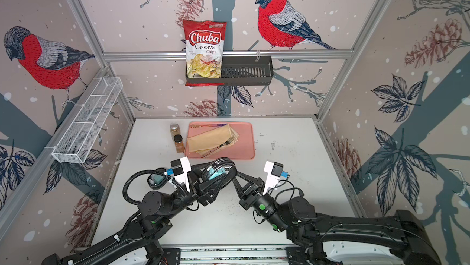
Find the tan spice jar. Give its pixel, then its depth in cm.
(175, 130), 105.6 cm
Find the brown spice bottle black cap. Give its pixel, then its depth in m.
(179, 144), 1.010 m
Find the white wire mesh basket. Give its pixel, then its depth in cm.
(91, 115), 81.4 cm
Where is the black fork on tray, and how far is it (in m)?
(229, 140), 1.096 m
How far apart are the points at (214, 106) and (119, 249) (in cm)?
89.5
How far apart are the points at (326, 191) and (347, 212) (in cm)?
11.6
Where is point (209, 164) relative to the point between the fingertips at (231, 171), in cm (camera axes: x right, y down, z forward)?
-6.3, -2.0, 0.8
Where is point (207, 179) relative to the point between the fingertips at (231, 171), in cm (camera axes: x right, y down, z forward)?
-6.8, 1.2, -4.3
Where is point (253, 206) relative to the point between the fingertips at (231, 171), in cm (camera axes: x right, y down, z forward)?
5.9, 9.0, -3.3
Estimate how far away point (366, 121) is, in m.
0.881
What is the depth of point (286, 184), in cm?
51.7
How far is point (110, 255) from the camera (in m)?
0.471
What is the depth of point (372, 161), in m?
0.867
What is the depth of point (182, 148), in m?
1.045
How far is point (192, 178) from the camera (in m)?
0.551
